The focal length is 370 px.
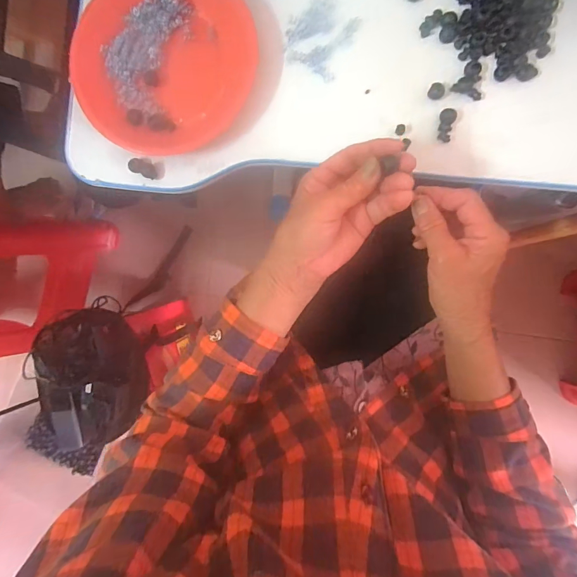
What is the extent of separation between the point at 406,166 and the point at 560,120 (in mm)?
193

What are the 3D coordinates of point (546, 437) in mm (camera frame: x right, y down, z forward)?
(704, 402, 1065)

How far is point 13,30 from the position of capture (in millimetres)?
1008

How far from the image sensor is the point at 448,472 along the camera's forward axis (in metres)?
0.39

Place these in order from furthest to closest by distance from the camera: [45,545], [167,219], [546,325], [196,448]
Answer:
[167,219], [546,325], [196,448], [45,545]

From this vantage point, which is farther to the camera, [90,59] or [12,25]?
[12,25]

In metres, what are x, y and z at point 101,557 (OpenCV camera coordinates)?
(-0.108, 0.153, 0.230)

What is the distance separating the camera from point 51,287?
0.91 meters

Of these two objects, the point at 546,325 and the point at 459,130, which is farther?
the point at 546,325

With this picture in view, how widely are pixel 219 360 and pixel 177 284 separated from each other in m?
0.74

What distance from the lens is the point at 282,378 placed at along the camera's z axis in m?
0.42

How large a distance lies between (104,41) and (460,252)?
41.9cm

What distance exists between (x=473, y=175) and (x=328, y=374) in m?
0.25

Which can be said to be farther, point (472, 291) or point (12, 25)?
point (12, 25)

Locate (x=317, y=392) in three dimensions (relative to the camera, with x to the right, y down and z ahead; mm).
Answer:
(28, 103, 389)

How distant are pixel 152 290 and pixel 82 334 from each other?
0.33 meters

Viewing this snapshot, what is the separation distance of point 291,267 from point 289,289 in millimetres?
23

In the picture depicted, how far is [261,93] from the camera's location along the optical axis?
0.38 meters

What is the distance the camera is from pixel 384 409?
0.38m

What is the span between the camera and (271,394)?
1.365ft

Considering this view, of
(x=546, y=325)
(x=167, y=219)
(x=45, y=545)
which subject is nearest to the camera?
(x=45, y=545)

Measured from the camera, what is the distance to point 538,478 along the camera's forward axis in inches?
13.49

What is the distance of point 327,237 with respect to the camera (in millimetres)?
312
